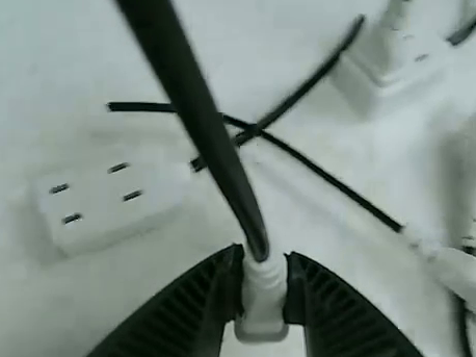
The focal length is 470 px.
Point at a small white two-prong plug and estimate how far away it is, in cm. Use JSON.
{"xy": [259, 310], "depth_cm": 12.3}
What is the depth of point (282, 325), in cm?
12.7
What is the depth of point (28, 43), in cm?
23.4
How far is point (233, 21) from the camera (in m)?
0.249
